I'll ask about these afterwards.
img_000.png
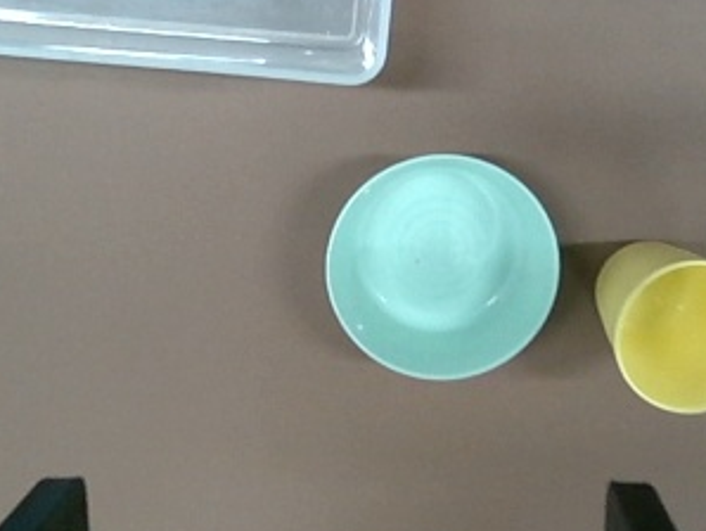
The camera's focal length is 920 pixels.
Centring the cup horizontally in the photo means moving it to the left.
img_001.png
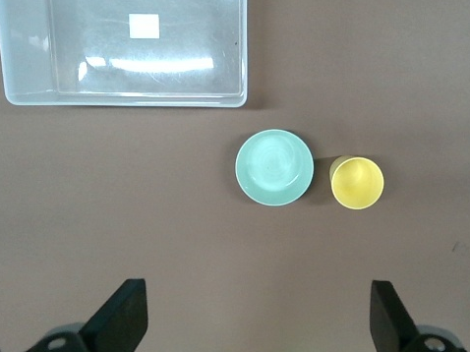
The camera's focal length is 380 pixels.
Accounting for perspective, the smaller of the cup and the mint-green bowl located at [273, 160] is the cup.
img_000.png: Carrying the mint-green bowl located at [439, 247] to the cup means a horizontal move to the right in the frame.
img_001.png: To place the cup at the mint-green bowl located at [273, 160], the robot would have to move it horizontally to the left in the image.
